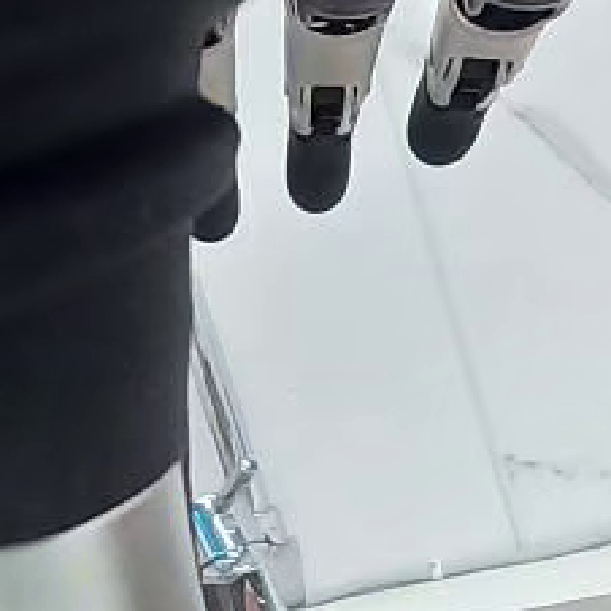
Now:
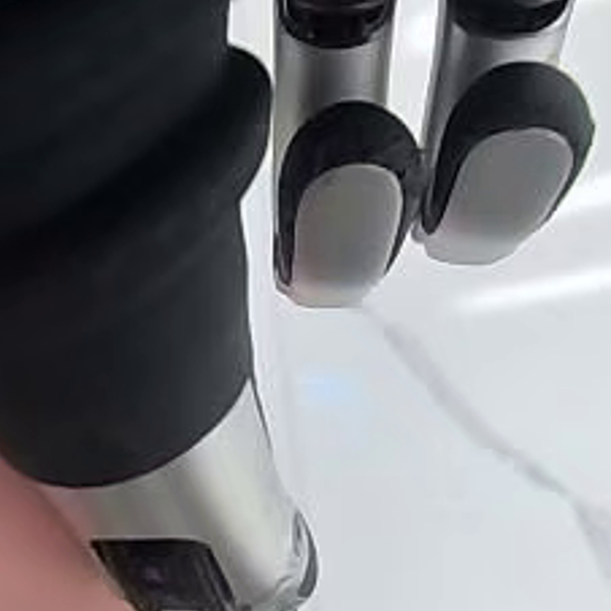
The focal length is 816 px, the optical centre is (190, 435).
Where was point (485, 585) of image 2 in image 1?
out of view
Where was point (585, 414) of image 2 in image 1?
out of view
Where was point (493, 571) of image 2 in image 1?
out of view
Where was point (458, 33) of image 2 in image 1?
on the gripper
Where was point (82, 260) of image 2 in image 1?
on the gripper
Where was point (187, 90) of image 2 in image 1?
on the gripper
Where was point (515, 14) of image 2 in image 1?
on the gripper
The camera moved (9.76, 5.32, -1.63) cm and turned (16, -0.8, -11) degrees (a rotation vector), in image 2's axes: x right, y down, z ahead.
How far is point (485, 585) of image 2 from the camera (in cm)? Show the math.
Match in image 1: out of view, so can't triangulate
Depth by eye ≈ 49.1 cm
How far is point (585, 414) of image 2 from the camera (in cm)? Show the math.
Match in image 1: out of view, so can't triangulate
Depth by eye ≈ 49.3 cm
